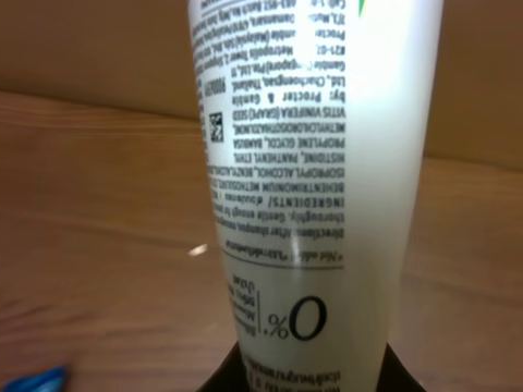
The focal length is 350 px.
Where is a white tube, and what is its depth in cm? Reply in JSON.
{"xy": [316, 65], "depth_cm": 4.9}
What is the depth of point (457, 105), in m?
0.380
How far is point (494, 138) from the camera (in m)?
0.417
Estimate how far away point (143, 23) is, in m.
0.347
